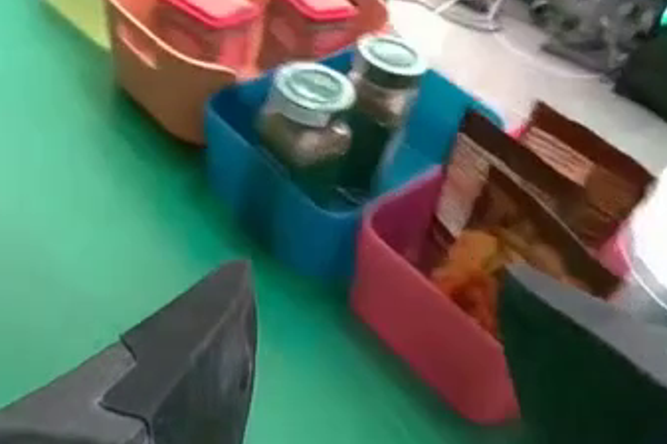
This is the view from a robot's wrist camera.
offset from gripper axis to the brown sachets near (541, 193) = Right by 99 millimetres, then down by 67 millimetres.
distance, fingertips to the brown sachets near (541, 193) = 238 millimetres.
